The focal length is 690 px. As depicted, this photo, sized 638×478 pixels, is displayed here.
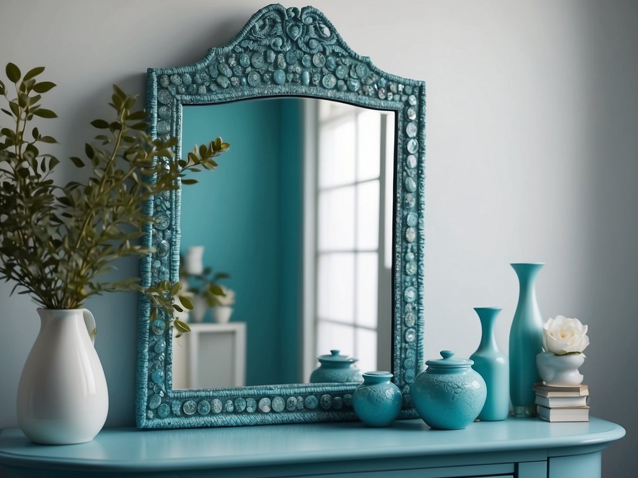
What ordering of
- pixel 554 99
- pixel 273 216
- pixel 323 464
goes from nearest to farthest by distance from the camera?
pixel 323 464 < pixel 273 216 < pixel 554 99

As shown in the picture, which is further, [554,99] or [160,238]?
[554,99]

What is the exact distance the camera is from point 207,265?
1952mm

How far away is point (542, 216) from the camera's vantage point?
2.37 meters

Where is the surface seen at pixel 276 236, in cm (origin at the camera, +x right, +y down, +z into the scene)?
(-12, -1, 202)

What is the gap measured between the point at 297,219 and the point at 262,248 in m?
0.14

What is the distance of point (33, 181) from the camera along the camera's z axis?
6.03ft

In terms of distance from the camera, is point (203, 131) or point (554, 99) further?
point (554, 99)

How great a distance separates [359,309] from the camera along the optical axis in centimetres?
209

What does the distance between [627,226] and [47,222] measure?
76.2 inches

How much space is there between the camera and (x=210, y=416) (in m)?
1.92

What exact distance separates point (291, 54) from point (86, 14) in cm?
58

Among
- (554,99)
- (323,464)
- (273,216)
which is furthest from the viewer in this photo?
(554,99)

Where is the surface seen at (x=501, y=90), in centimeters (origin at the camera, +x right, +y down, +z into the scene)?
(61, -50, 233)

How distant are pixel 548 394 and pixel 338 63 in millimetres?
1161

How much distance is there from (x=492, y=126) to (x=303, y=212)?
738 mm

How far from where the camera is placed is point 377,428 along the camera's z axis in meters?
1.96

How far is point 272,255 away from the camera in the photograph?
2012 millimetres

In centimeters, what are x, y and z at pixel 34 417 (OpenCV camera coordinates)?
(-68, 42, 164)

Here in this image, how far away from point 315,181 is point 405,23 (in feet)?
2.00

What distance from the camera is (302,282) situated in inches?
80.2

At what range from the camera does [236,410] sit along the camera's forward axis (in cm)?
194

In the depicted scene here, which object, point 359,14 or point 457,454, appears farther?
point 359,14
